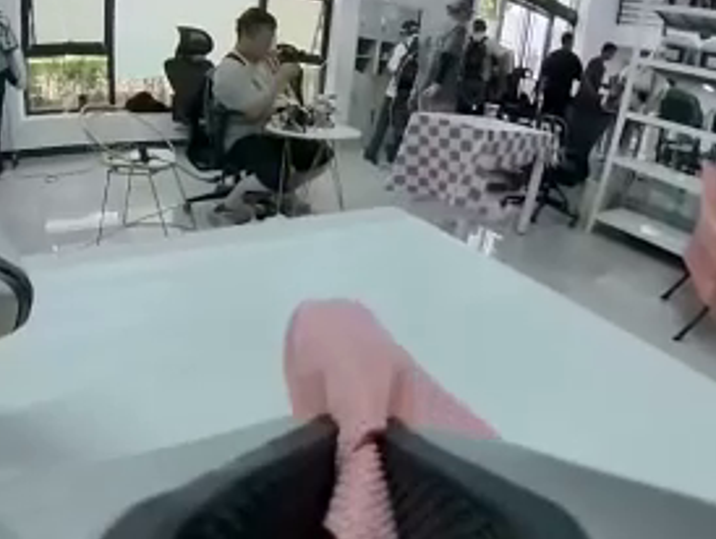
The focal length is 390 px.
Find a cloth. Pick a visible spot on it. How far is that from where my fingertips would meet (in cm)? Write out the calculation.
Where the fingertips would meet: at (332, 407), depth ~ 10.7 cm
Cloth: at (450, 158), depth ~ 237.9 cm
Ahead = object depth - fingertip depth = 237.9 - 10.7 = 227.2 cm
Right of the fingertips ~ 58.5 cm
Down from the fingertips ~ -44.4 cm
Straight-line distance = sqrt(ahead**2 + right**2 + down**2) = sqrt(227.2**2 + 58.5**2 + (-44.4)**2) = 238.8 cm
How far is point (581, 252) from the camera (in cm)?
263.3
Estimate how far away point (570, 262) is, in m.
2.473
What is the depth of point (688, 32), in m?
2.524
